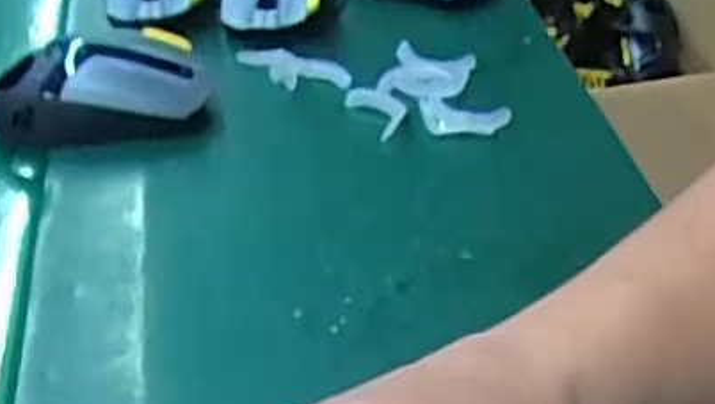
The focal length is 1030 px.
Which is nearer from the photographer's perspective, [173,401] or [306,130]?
[173,401]

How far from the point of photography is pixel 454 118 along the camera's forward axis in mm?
543

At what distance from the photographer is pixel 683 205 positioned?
354 mm

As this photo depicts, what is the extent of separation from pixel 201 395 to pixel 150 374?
24 mm

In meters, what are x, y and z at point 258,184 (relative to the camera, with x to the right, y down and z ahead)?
(-0.048, -0.009, 0.508)

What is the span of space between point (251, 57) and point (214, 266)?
0.195m

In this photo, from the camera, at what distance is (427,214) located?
19.16 inches

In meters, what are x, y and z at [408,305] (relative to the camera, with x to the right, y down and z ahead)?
(0.022, 0.045, 0.448)

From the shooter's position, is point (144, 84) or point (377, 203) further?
point (144, 84)

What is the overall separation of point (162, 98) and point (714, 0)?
1.067 m

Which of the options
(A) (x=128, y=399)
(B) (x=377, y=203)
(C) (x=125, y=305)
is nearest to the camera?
(A) (x=128, y=399)

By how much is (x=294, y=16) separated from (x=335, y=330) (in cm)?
26.8

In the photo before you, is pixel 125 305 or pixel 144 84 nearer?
pixel 125 305

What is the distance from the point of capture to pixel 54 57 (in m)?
0.557

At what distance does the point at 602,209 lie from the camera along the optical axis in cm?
49.2

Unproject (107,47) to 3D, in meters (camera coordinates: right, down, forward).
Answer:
(-0.134, -0.083, 0.556)

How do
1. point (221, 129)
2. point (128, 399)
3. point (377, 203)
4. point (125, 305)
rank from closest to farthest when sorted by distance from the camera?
point (128, 399) < point (125, 305) < point (377, 203) < point (221, 129)

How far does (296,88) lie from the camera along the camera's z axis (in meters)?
0.590

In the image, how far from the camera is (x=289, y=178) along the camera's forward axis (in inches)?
20.23

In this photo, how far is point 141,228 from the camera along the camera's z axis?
47.4cm

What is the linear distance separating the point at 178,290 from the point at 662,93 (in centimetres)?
43.3

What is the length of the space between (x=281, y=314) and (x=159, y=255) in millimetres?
65

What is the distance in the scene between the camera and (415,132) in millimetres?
550
